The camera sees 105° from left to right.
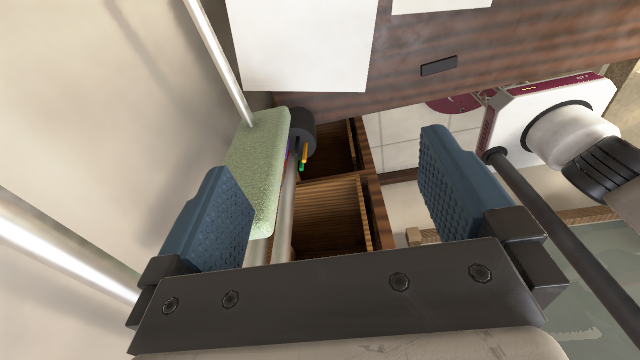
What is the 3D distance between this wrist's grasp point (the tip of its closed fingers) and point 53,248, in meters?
0.189

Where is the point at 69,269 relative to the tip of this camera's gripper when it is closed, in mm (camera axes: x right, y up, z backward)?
(-180, -66, -44)

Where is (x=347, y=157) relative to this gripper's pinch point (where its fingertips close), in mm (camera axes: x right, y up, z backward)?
(127, 103, -1038)

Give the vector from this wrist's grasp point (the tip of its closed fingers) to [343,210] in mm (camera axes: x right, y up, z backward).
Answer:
(71, -99, -650)

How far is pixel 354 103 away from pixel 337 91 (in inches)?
2.51

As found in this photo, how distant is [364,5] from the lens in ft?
1.828

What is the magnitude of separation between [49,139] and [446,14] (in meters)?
0.772

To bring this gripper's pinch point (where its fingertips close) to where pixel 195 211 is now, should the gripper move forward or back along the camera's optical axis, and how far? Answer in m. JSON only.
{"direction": "back", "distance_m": 0.028}

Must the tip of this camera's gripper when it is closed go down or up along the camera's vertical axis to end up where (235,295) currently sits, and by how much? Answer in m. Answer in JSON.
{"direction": "down", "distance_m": 0.033}

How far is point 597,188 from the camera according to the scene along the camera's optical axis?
680 millimetres

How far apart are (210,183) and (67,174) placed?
38.1 cm

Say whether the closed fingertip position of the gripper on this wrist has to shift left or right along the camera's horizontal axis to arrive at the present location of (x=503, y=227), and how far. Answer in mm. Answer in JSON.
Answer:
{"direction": "right", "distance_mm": 47}

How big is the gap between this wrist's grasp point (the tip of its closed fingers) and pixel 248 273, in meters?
0.072

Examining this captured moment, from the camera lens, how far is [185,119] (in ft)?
2.036

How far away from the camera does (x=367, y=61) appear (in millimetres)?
639

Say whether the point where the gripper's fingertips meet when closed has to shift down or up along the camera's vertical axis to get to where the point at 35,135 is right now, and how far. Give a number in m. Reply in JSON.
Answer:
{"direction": "up", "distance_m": 0.055}

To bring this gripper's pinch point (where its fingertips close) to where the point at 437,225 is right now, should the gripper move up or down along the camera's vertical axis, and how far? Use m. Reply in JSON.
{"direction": "down", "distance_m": 0.023}

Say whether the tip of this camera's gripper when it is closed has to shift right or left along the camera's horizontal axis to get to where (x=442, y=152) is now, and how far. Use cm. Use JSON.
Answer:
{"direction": "right", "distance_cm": 4.5}

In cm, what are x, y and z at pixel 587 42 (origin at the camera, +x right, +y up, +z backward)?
(66.5, 34.2, -61.6)

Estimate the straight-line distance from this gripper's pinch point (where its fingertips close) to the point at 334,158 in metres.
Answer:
1.048
